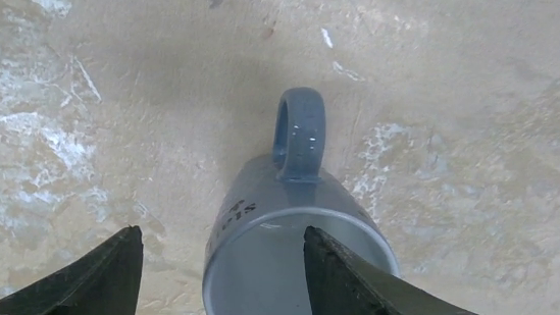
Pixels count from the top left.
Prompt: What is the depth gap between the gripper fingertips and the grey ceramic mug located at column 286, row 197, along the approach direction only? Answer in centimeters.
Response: Measured along the approach axis, the fingertips are short of the grey ceramic mug located at column 286, row 197 by 1.7 cm.

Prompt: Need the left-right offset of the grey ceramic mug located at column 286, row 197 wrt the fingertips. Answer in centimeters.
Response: Seen from the wrist camera, the grey ceramic mug located at column 286, row 197 is offset from the fingertips by 2.2 cm to the right.

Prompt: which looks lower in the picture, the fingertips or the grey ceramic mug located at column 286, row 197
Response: In the picture, the fingertips appear lower than the grey ceramic mug located at column 286, row 197.

